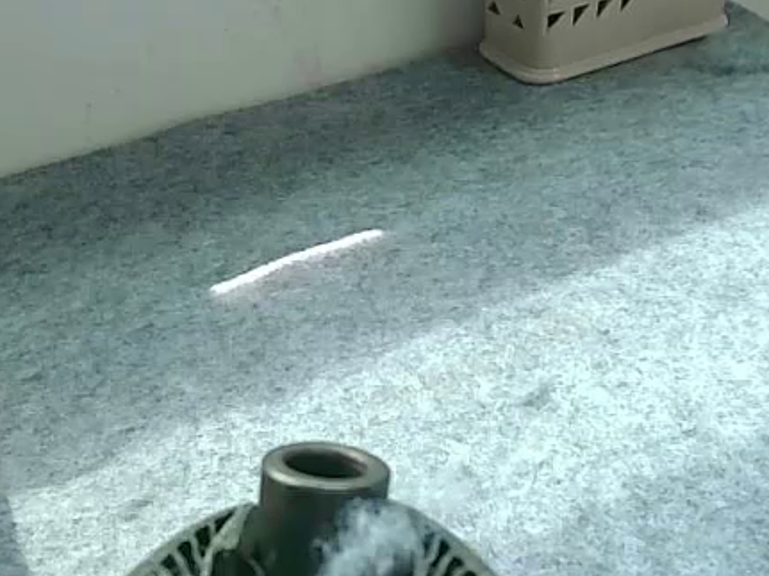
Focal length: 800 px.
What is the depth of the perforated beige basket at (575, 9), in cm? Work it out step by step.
Actual span ≈ 14.0 cm
Opposite edges: (486, 13), (723, 13)
Span in the image = 723 − 486 = 237 px
Depth = focal length × actual span ÷ span in the image = 800 × 14.0 ÷ 237 = 47.3 cm
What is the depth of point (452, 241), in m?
0.359
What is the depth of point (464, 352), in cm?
30.8
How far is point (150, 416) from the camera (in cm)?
29.6
